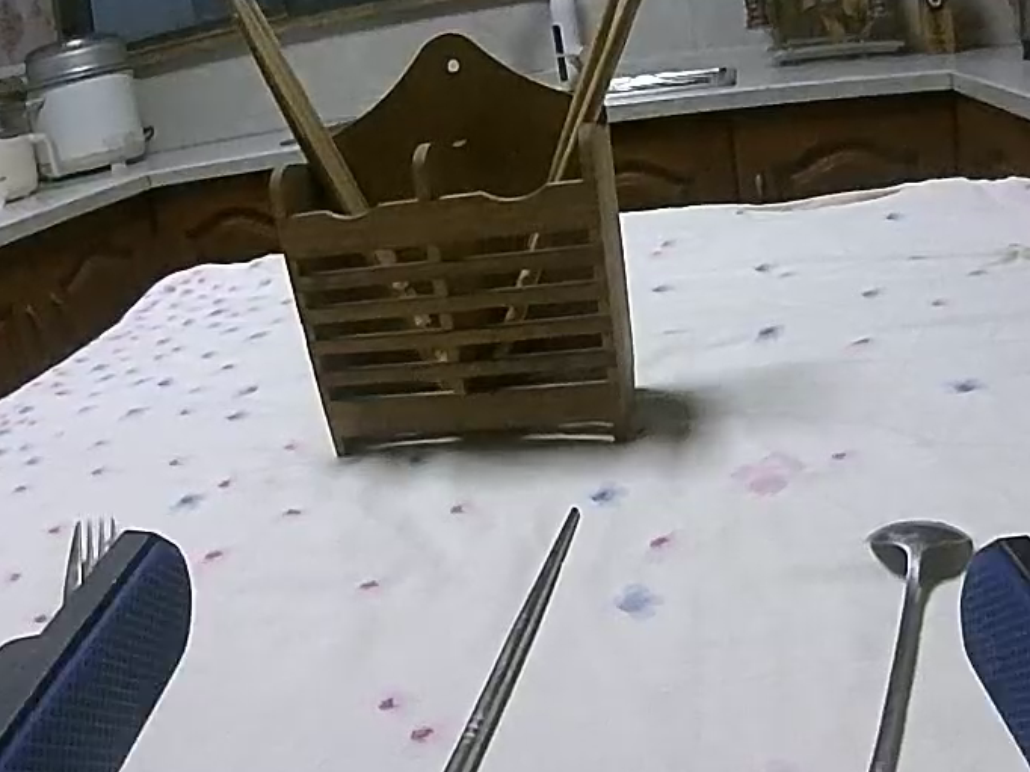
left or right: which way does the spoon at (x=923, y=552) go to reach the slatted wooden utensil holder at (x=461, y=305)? left
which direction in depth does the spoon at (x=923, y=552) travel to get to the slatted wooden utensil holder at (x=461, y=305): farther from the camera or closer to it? farther
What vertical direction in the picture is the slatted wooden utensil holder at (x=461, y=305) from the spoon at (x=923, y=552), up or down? up
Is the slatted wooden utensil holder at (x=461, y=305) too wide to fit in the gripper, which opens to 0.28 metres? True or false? False
